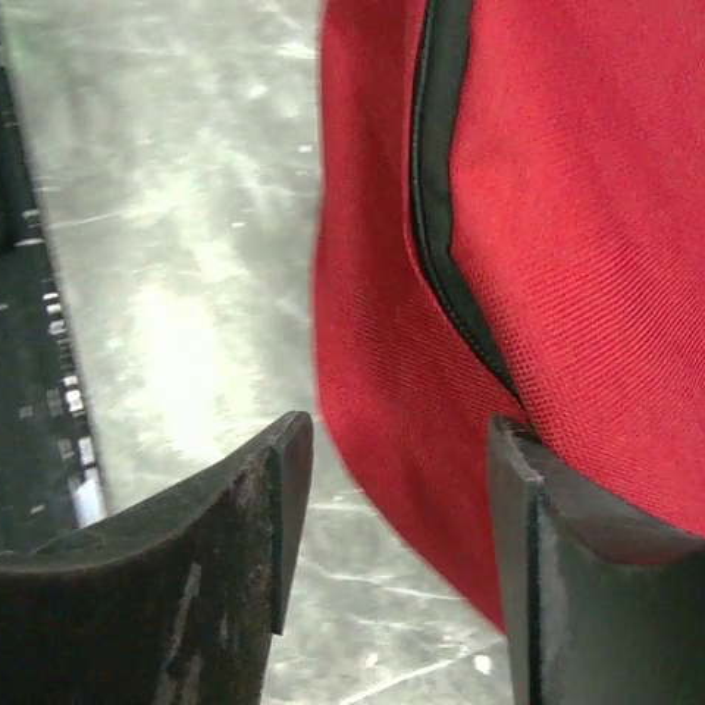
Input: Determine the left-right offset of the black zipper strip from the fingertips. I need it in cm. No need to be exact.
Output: Estimate: 1cm to the right.
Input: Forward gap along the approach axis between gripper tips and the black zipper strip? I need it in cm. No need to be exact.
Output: Around 5cm to go.
